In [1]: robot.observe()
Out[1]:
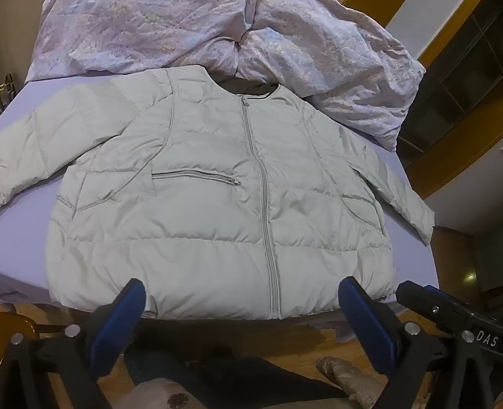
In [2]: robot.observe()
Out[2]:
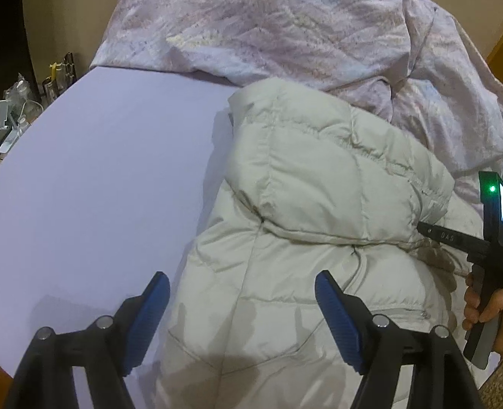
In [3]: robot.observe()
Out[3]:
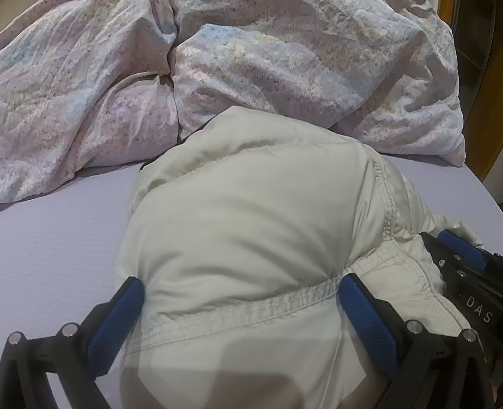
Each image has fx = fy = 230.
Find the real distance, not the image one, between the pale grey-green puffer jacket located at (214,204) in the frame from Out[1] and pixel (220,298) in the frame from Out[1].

~0.121 m.

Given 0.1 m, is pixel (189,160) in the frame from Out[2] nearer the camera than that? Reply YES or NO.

NO.

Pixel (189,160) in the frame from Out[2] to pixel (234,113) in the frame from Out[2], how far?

~0.078 m.

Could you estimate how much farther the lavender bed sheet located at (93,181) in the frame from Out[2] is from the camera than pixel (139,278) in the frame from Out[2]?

~0.032 m.

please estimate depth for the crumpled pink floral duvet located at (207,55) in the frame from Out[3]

~0.238 m.

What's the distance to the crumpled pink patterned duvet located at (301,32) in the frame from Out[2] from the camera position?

~0.297 m.

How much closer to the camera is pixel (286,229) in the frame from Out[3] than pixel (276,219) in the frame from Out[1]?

0.252 m.

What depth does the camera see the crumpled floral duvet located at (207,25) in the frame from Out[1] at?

~0.428 m.

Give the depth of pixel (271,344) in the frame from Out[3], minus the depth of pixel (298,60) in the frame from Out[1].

-0.427 m.

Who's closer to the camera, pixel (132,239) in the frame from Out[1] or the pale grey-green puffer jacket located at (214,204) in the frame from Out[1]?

Pixel (132,239) in the frame from Out[1].

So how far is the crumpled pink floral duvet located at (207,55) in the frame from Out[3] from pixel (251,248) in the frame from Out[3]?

~0.251 m.

